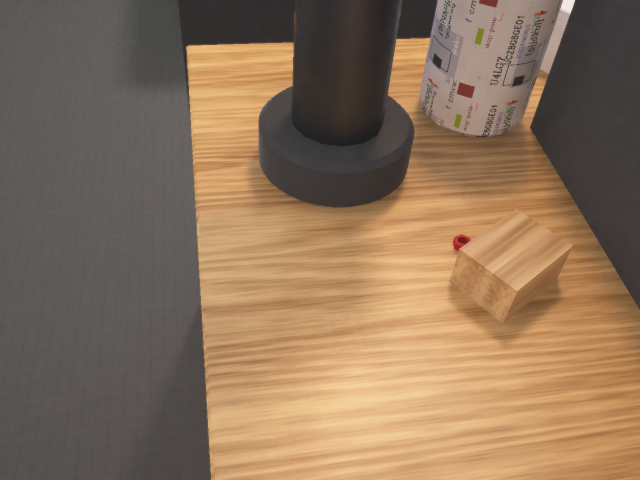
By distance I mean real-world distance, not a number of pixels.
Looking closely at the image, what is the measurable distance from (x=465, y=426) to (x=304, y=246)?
0.14 m

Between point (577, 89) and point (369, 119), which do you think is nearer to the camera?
point (369, 119)

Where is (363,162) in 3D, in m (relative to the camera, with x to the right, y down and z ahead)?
(0.026, -0.046, 0.379)

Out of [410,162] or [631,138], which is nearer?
[631,138]

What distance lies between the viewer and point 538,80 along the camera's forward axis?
52.5 centimetres

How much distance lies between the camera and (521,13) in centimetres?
39.1

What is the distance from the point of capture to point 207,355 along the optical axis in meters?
0.32

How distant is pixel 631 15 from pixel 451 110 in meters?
0.13

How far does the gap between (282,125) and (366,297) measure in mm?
124

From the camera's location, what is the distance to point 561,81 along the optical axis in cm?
42.8

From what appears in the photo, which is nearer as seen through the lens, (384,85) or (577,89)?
(384,85)

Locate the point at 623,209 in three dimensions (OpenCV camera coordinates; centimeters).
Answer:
(17.5, -1.8, 36.7)

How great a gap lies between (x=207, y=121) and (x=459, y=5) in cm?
18.8

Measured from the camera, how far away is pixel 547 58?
525 mm

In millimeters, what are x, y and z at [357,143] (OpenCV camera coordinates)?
(23, -59, 391)

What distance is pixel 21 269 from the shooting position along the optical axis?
1.19 meters

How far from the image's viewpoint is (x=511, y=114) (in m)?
0.45

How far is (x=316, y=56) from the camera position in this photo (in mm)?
352

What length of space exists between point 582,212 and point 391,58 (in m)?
0.16

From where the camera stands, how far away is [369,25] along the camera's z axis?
0.34m

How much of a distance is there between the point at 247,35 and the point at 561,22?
43.4 centimetres
